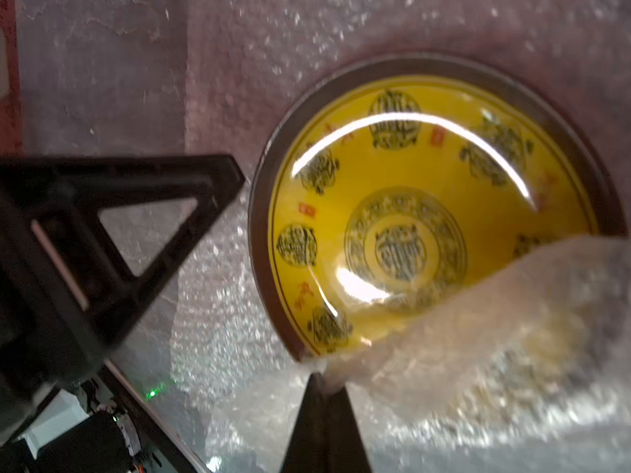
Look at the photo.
Need the camera-distance difference: the spot at [109, 7] minus the spot at [569, 166]. Tell me briefly.
=> Close to 12.7 cm.
Need the camera-distance difference: the spot at [72, 14] minus the spot at [332, 99]. Tell me briefly.
=> Close to 11.9 cm.
Need the camera-distance difference: the spot at [125, 100] minus the spot at [440, 48]. Tell me briefly.
=> Close to 12.2 cm.
depth from camera for the spot at [42, 334]
Tell me briefly.
=> 9.9 cm or so.
Checking: how far is the spot at [332, 99] from the spot at [72, 14]? Tell me briefly.
=> About 27.4 cm apart.
